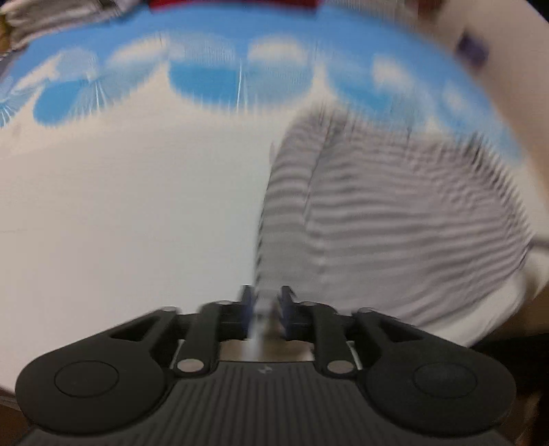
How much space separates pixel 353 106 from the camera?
1.444 feet

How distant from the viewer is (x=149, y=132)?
0.32 metres

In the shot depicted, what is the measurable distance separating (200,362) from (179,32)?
707 millimetres

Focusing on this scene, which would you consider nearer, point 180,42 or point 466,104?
point 180,42

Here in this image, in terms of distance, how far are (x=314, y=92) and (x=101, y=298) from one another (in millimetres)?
475

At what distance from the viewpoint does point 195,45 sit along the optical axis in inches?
17.73

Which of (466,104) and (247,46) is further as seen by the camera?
(466,104)

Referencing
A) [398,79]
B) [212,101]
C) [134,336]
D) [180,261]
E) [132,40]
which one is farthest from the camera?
[398,79]

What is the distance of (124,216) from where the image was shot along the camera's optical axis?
0.874 feet

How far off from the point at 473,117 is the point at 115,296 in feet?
3.43

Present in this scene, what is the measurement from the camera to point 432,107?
0.53 meters

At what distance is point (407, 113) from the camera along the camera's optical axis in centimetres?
47.9

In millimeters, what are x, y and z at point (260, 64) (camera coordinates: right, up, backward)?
(-15, 339, -447)

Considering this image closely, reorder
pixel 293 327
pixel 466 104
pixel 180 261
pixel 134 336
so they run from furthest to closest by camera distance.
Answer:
pixel 466 104 → pixel 180 261 → pixel 293 327 → pixel 134 336

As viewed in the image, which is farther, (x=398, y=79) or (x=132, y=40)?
(x=398, y=79)

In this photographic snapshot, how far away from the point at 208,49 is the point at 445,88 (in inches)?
30.89

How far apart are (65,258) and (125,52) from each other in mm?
481

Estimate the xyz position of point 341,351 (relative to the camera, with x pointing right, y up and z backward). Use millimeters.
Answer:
(21, -35, -66)

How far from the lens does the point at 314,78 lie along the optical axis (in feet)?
1.50

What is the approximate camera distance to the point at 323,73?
0.47 m

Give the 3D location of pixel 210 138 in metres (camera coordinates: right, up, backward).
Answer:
(-0.080, 0.126, -0.336)

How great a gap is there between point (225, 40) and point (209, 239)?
50.1cm

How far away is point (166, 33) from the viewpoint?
46.8 centimetres
